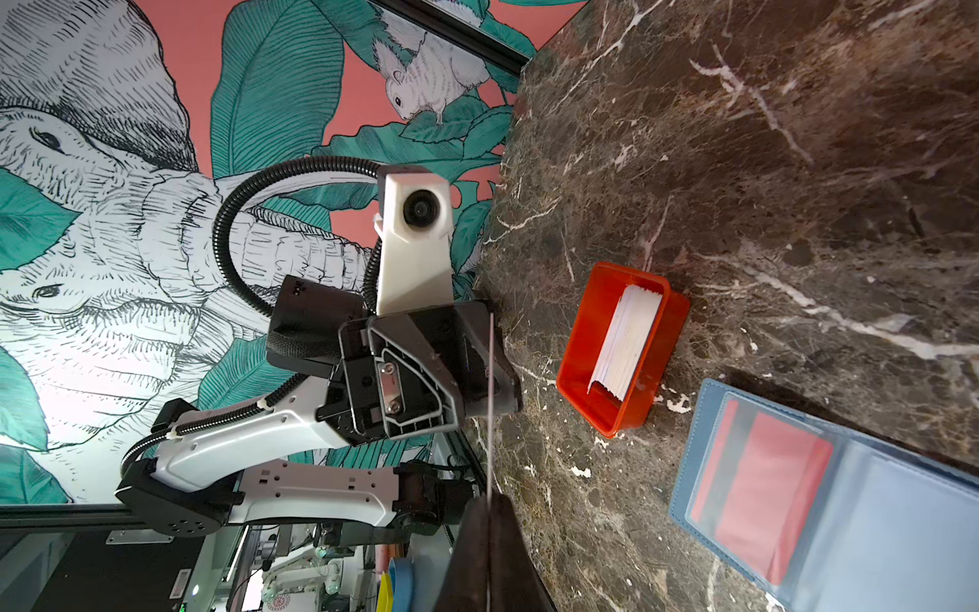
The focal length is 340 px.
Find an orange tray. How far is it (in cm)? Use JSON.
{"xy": [613, 415], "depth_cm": 30.5}
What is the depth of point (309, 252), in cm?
69.4
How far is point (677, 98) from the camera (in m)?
0.333
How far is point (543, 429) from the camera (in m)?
0.445
